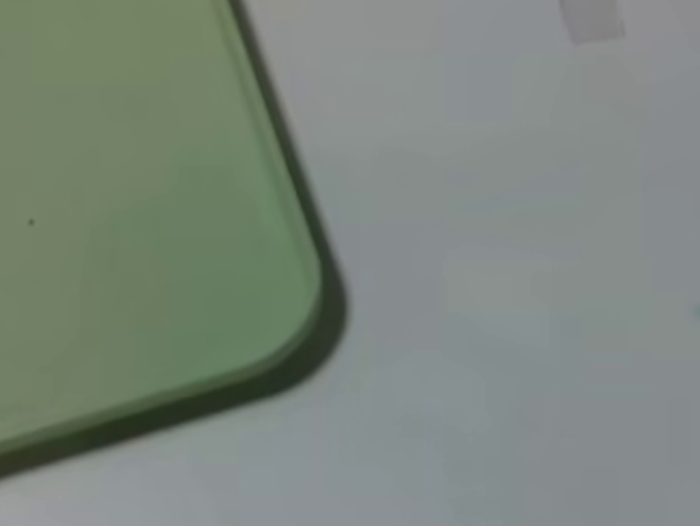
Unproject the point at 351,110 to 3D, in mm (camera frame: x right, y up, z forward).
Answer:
(1, 53, 465)

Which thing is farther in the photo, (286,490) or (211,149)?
(211,149)

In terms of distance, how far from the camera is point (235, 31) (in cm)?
48.2

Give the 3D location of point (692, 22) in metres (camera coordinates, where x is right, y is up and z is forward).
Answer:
(0.124, 0.087, 0.474)

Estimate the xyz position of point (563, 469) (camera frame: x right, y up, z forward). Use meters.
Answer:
(0.063, -0.061, 0.378)

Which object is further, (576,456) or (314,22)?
(314,22)

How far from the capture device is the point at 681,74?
46.1 centimetres

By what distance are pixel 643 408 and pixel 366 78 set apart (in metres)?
0.16

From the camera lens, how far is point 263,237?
0.43 metres

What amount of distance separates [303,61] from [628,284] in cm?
14.8

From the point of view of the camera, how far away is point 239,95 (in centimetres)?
46.9

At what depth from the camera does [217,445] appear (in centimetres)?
39.4

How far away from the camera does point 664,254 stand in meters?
0.42

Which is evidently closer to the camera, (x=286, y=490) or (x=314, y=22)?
(x=286, y=490)

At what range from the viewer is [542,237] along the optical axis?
16.78 inches

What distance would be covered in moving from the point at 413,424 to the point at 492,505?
0.118 feet

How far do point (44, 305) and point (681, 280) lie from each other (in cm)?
20.2

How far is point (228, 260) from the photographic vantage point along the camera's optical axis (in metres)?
0.43

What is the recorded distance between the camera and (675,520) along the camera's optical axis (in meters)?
0.36

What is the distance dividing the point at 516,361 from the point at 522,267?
1.40 inches

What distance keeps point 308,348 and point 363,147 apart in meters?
0.08
